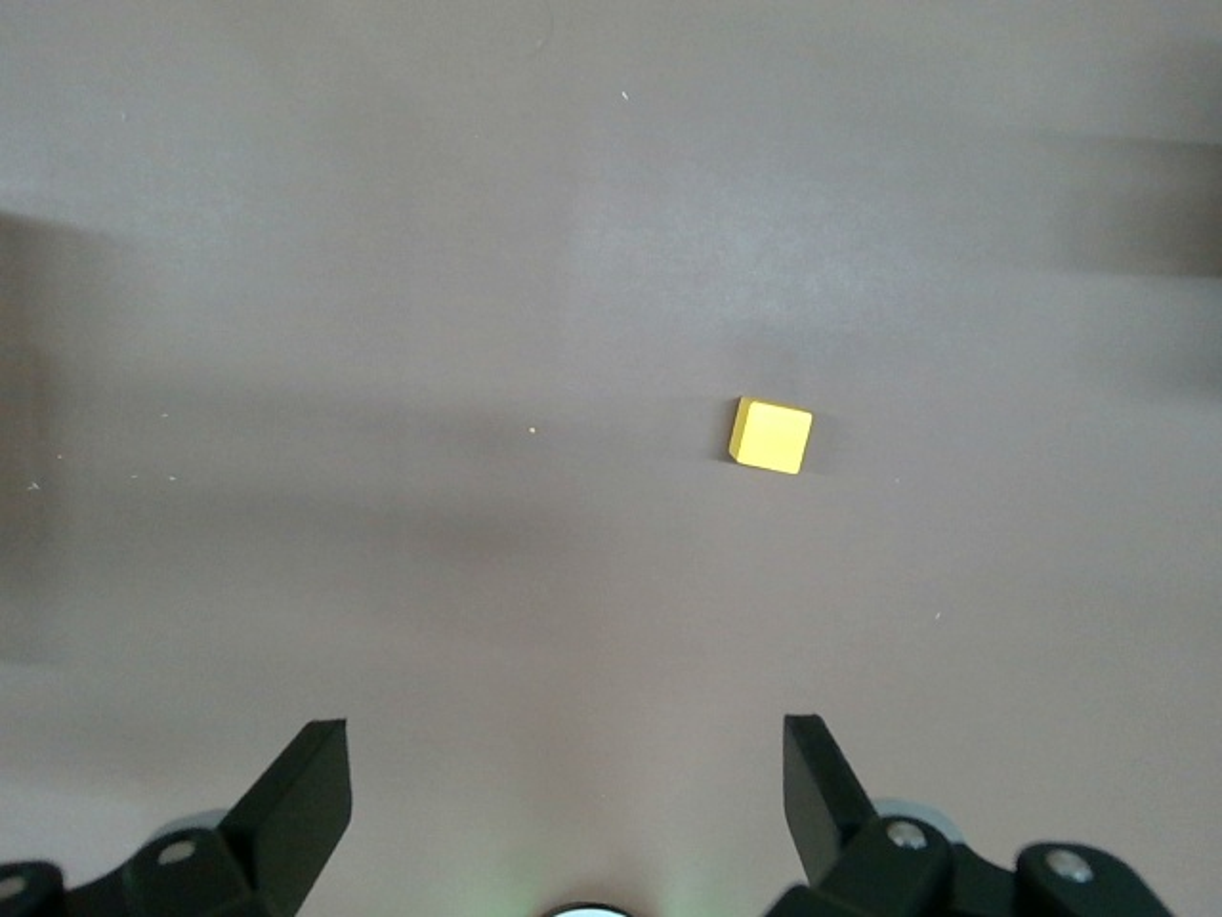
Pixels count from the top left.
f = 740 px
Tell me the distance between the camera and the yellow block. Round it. About 57cm.
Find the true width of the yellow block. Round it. About 6cm.
